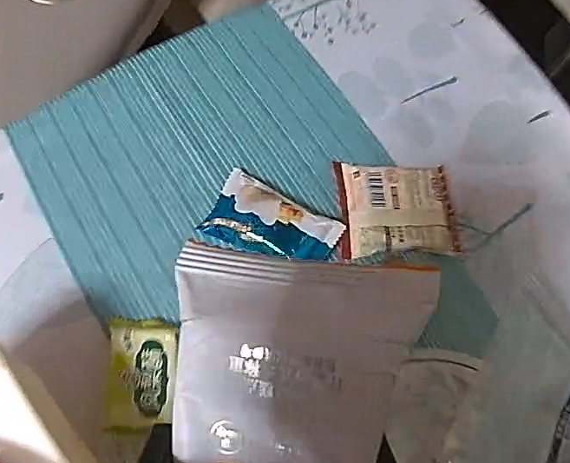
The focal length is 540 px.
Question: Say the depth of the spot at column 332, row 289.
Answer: Close to 99 mm.

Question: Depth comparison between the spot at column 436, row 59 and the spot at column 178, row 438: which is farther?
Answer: Farther: the spot at column 436, row 59

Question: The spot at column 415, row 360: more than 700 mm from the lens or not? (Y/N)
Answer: N

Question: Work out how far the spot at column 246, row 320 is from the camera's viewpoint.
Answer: About 98 mm from the camera.

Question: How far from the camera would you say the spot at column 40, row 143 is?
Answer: Roughly 343 mm from the viewpoint.

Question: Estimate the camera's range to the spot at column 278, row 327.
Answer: Approximately 97 mm.

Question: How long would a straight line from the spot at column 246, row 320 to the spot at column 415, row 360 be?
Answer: Approximately 254 mm.

